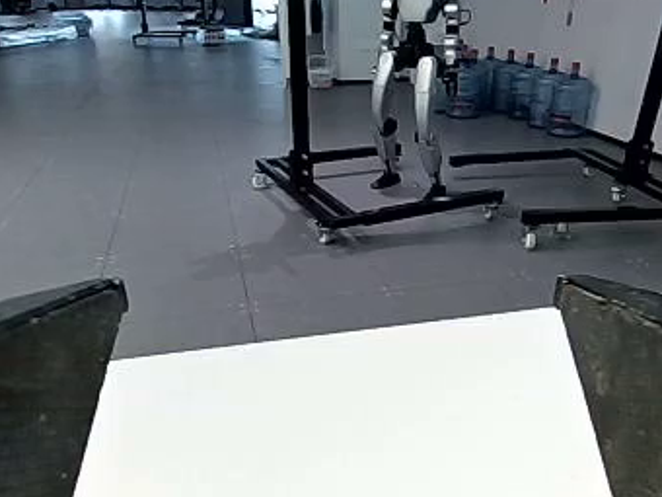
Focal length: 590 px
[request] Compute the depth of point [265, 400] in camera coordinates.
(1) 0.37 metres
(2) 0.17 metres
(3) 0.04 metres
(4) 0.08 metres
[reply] 1
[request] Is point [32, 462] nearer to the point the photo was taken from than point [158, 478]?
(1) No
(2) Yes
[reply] 2
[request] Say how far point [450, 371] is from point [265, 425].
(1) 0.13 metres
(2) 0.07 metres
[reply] 1
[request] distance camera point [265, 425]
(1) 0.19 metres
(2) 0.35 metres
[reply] 2
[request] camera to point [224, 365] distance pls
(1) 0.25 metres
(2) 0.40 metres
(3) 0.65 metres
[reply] 2
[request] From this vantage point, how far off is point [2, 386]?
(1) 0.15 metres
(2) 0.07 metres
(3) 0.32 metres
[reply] 2
